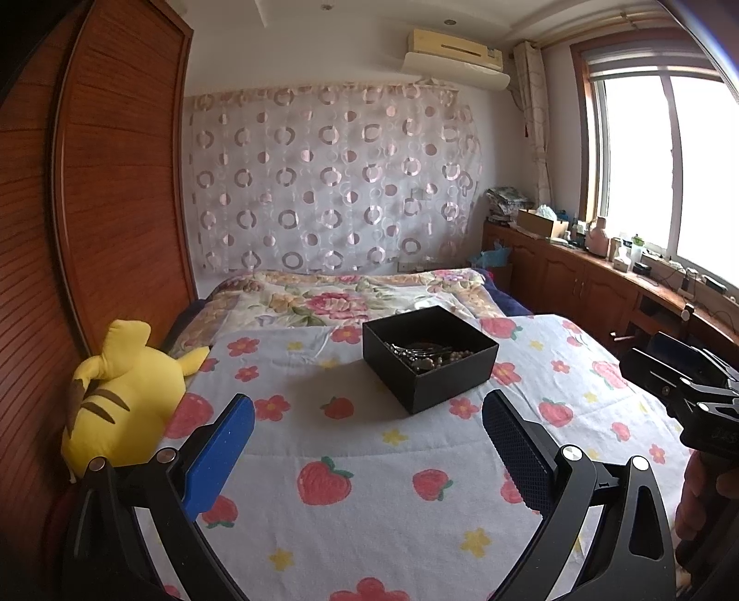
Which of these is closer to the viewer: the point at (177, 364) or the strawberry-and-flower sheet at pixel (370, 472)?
strawberry-and-flower sheet at pixel (370, 472)
